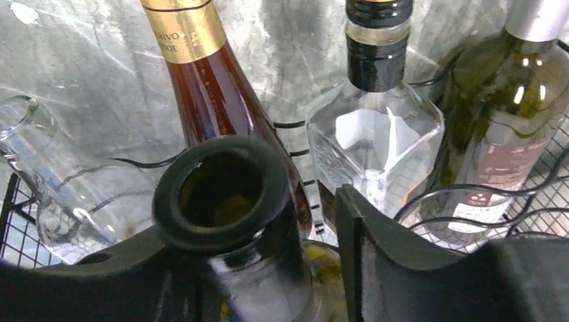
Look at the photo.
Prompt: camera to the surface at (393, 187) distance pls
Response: I'd estimate 0.215 m.

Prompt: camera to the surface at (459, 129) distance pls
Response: I'd estimate 0.251 m.

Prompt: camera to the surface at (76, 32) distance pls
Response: I'd estimate 0.188 m.

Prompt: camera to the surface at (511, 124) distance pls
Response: I'd estimate 0.227 m.

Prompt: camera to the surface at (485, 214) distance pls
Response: I'd estimate 0.298 m.

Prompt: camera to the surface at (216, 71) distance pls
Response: I'd estimate 0.167 m.

